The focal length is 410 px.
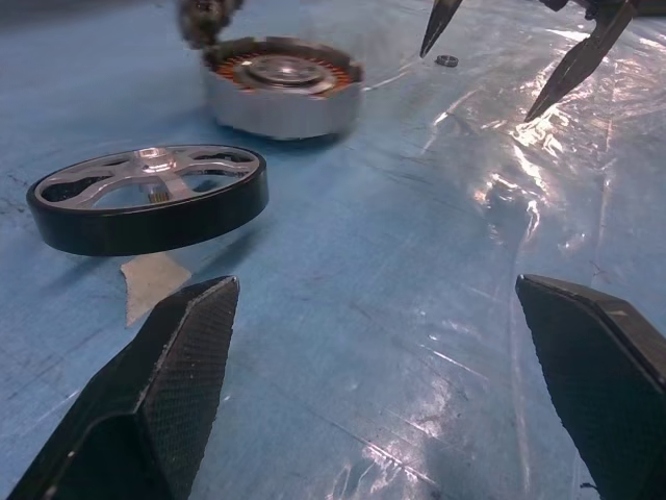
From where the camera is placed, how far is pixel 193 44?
234 millimetres

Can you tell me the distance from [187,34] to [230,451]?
0.225 metres

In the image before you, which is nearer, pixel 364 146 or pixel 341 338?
pixel 341 338

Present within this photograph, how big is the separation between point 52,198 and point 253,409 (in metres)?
0.104

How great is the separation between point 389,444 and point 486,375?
0.136ft

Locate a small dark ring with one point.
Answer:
(447, 61)

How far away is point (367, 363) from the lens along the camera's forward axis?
0.132 meters

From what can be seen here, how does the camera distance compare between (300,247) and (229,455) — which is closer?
(229,455)

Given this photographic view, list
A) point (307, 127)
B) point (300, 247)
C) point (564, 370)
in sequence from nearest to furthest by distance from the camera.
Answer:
point (564, 370)
point (300, 247)
point (307, 127)

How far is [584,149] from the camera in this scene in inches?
10.43

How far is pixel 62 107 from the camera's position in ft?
0.756

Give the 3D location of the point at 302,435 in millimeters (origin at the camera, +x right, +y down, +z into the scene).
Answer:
(-9, 50, 112)

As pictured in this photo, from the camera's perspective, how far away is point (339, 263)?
0.539 feet

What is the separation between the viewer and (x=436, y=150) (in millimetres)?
241

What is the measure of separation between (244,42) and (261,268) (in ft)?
0.524

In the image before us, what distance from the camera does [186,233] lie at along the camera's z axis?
12.9 cm

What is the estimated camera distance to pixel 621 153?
0.866 feet

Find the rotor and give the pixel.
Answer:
[146,198]

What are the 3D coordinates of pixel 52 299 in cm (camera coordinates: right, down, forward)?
(-9.6, 1.5, 13.6)
